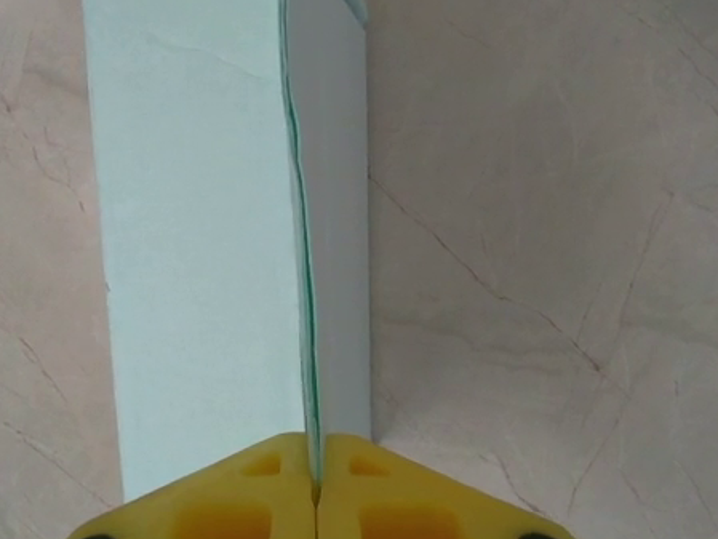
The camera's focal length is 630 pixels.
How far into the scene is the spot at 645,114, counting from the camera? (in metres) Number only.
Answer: 0.191
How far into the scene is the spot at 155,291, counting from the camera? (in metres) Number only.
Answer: 0.110
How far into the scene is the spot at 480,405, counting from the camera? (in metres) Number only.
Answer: 0.219
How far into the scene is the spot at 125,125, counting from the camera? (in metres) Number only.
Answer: 0.104
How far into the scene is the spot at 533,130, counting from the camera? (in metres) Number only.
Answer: 0.198
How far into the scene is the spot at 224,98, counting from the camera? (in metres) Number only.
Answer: 0.100
